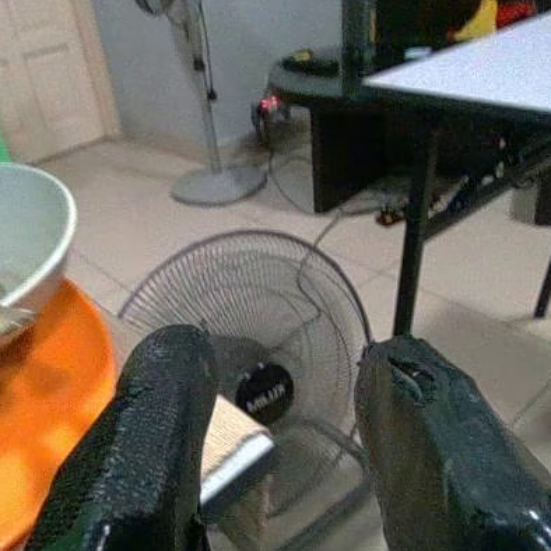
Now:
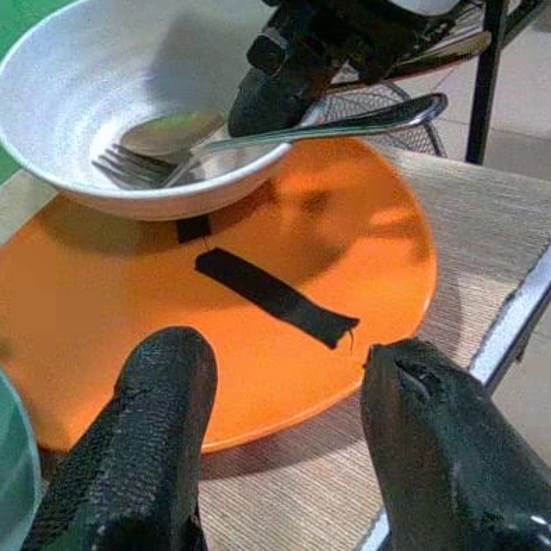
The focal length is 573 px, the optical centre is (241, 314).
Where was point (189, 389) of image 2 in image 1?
on the gripper
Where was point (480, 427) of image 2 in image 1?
on the gripper
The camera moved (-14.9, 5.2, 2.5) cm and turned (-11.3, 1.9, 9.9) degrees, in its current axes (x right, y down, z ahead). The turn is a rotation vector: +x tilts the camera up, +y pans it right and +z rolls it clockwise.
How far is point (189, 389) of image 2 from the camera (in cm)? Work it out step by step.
Match in image 1: it moves with the camera, so can't triangulate
Estimated depth ≈ 7.8 cm
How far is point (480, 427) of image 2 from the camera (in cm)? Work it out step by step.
Match in image 1: it moves with the camera, so can't triangulate
Estimated depth ≈ 6.8 cm
